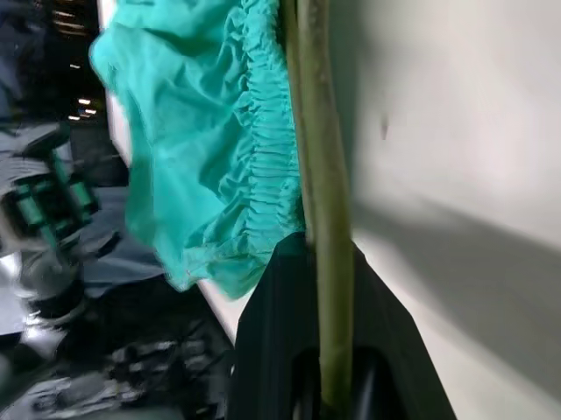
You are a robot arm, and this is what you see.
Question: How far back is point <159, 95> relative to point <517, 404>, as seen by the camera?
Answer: 5.7 cm

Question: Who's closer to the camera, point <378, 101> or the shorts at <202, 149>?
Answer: Point <378, 101>

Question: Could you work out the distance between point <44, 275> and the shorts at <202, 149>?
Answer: 26.8 cm

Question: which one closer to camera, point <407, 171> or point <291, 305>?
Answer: Point <291, 305>

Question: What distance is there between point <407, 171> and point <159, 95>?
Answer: 10.1 cm

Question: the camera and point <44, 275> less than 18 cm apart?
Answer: No

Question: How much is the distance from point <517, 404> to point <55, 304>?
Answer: 38.2 cm

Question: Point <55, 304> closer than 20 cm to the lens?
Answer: No

